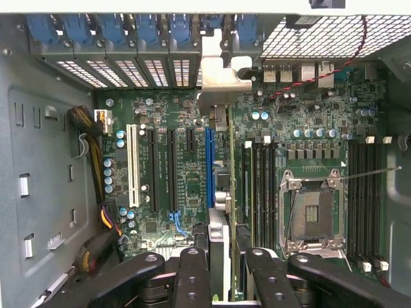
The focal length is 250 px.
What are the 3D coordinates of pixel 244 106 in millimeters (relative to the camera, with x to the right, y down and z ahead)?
(44, -55, 277)

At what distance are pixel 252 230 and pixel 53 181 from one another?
0.185m

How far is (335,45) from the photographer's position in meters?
0.212

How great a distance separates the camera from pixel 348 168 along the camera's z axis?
28.8 centimetres

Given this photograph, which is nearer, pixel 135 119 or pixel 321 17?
pixel 321 17

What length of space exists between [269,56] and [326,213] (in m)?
0.186

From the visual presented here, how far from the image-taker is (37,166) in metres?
0.165

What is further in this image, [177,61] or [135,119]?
[135,119]

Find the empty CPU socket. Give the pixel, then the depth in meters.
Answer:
(312,212), 0.287 meters

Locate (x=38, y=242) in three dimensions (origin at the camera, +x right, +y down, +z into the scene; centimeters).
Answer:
(-10.9, 5.6, 16.4)

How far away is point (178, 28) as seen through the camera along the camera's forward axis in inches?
5.92

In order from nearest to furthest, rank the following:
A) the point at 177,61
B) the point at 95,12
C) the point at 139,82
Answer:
the point at 95,12 → the point at 177,61 → the point at 139,82

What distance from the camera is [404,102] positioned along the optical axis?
0.267 m

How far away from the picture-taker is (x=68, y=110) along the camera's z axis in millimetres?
202

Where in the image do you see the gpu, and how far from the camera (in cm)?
(222,237), 13.4 cm

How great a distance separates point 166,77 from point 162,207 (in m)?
0.137

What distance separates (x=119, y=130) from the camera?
0.880 ft

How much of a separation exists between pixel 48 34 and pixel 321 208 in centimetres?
29.5

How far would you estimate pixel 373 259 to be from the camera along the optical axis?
0.283m
